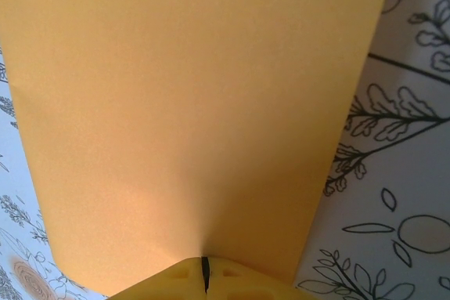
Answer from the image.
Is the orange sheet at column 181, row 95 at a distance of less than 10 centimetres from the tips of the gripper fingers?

Yes

